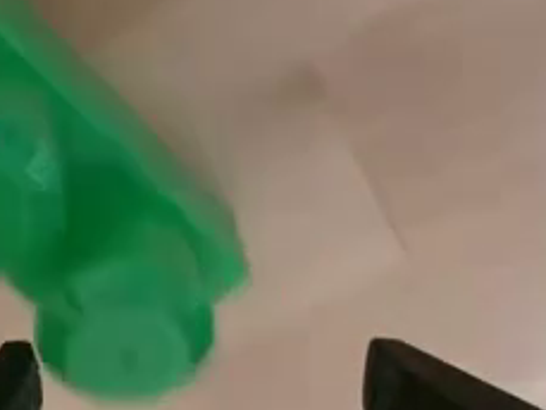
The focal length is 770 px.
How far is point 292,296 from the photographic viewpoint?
0.557ft

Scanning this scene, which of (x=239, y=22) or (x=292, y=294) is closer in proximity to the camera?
(x=239, y=22)

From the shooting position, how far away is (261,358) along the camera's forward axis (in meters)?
0.178

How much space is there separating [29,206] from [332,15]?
0.211ft

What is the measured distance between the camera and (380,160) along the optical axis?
0.511 feet

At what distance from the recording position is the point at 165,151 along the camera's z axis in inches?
5.59

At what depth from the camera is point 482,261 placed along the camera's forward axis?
17.5 centimetres

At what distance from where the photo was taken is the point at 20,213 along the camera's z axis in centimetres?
10.2

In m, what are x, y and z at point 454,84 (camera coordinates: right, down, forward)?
(0.032, -0.022, 0.150)

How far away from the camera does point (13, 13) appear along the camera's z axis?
0.382 feet

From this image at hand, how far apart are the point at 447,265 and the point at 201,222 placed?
2.54 inches

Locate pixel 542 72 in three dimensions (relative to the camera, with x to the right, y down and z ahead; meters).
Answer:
(0.047, -0.024, 0.153)

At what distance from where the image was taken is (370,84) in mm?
147

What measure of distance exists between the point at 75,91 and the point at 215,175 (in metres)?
0.041

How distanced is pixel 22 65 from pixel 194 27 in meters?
0.034

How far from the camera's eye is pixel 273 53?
0.140 metres

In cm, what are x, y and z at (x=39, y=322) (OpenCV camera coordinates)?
(-3.7, 1.8, 11.6)

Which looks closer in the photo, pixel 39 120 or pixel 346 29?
pixel 39 120

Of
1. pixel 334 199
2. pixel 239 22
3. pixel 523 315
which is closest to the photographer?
pixel 239 22

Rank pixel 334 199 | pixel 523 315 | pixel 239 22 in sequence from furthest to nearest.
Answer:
1. pixel 523 315
2. pixel 334 199
3. pixel 239 22

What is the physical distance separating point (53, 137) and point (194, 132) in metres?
0.041

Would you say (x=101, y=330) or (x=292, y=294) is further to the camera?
(x=292, y=294)

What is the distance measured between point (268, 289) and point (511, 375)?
0.067 m
